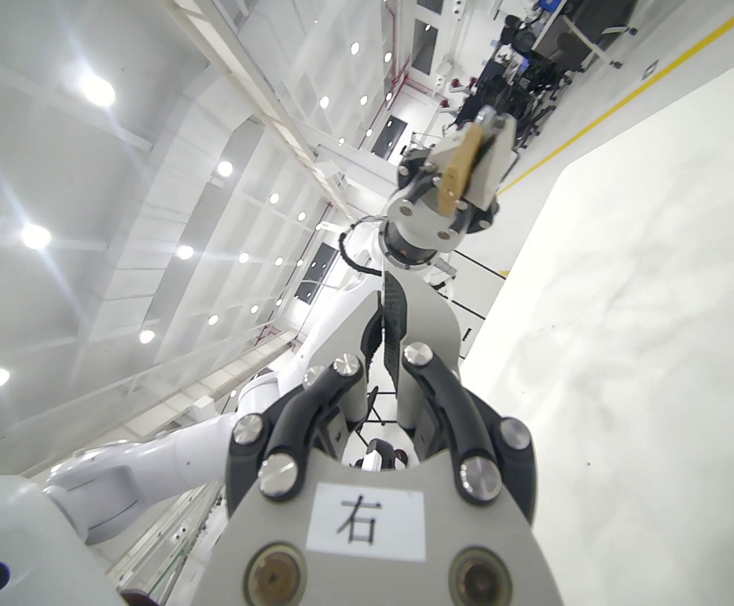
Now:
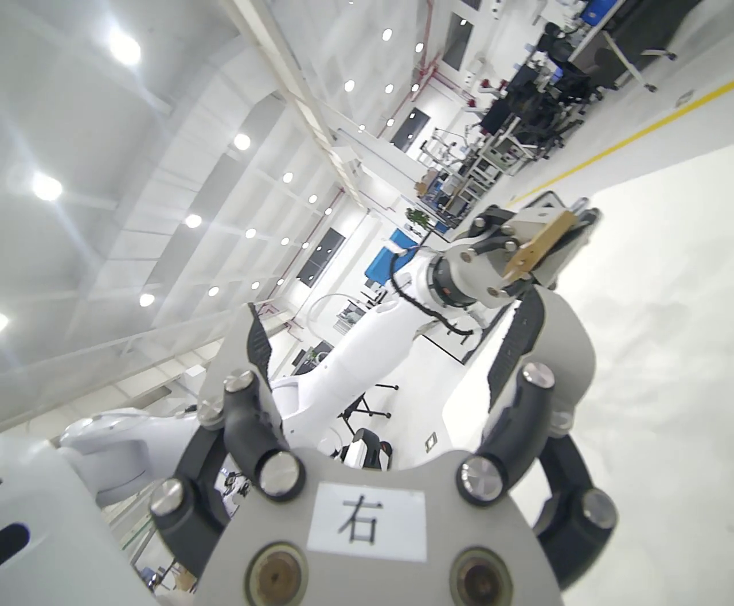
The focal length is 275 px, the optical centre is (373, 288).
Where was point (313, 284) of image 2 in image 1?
[312, 300]
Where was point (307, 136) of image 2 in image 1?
[288, 156]
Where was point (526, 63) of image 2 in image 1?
[493, 58]
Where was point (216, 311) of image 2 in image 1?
[218, 339]
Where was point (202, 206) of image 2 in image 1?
[192, 236]
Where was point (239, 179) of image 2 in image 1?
[226, 205]
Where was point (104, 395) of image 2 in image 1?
[114, 437]
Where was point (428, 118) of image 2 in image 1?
[405, 124]
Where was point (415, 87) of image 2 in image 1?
[389, 96]
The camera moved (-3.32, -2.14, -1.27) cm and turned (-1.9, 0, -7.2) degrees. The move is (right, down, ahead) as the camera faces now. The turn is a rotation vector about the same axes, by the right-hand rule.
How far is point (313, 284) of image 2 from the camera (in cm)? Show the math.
Same point in image 1: (312, 300)
Lens distortion: small
With the camera's turn undone = (312, 300) rotated by (1.9, 0, 7.2) degrees = (312, 283)
Shift in x = 312 - 313 = -1 px, too small to triangulate
Depth ≈ 612.9 cm
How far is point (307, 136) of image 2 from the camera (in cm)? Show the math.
Same point in image 1: (288, 156)
Lens distortion: small
With the camera's turn undone = (288, 156) rotated by (1.9, 0, 7.2) degrees = (305, 135)
Shift in x = 305 - 307 = -2 px, too small to triangulate
Depth ≈ 449.8 cm
